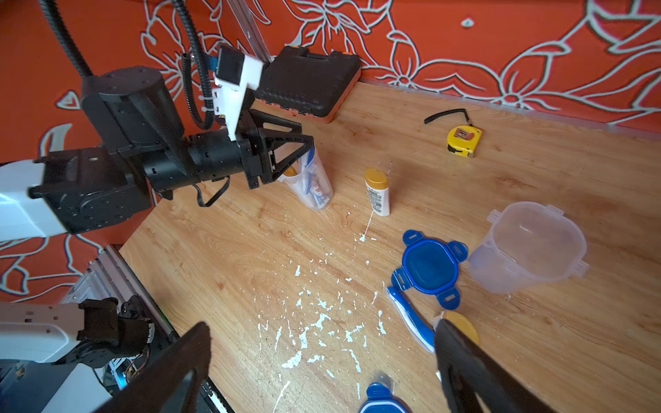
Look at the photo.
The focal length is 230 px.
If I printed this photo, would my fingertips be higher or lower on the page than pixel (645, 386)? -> higher
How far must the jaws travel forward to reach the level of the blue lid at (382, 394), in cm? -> 11.8cm
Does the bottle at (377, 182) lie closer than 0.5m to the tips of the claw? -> yes
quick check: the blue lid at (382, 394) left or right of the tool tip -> right
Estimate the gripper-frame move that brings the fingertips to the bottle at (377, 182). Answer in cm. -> 8.0cm right, then 4.6cm down, then 26.6cm forward
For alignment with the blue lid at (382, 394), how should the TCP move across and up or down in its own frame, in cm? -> 8.2cm right, then 28.8cm down
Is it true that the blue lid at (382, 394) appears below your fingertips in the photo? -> yes
